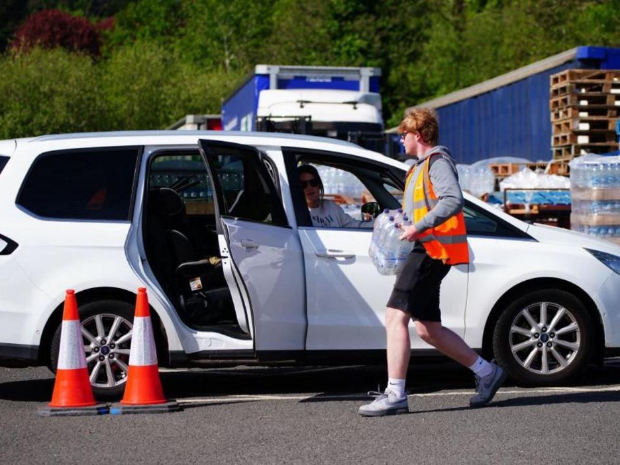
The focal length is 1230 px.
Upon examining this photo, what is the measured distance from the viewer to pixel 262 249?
7849 mm

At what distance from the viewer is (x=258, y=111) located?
22.6 meters

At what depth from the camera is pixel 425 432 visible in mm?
6883

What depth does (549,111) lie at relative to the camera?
20324 mm

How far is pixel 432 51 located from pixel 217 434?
188 ft

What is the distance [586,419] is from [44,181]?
372 cm

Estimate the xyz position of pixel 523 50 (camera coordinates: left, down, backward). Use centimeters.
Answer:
(-885, -756, -5089)

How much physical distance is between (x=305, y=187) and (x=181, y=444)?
2539 mm

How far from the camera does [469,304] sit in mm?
8127

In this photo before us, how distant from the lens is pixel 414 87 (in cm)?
6228

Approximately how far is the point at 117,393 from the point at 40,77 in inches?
1757

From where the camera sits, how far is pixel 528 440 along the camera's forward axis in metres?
6.63

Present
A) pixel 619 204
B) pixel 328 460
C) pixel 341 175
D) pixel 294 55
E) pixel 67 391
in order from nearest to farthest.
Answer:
1. pixel 328 460
2. pixel 67 391
3. pixel 619 204
4. pixel 341 175
5. pixel 294 55

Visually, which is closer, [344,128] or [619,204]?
[619,204]

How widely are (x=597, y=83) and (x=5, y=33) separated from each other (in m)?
64.9

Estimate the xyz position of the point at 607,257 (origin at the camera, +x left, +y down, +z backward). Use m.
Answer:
(-2.03, 0.17, -8.39)

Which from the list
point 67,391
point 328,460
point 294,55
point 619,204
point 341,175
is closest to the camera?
point 328,460

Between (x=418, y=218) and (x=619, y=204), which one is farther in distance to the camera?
(x=619, y=204)

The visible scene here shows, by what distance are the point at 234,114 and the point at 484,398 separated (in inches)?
821

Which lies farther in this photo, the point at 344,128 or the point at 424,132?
the point at 344,128

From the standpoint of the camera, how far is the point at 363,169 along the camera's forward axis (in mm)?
8465

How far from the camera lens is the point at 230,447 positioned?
6.53 m

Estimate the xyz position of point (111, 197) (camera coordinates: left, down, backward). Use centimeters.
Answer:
(129, -23, -803)
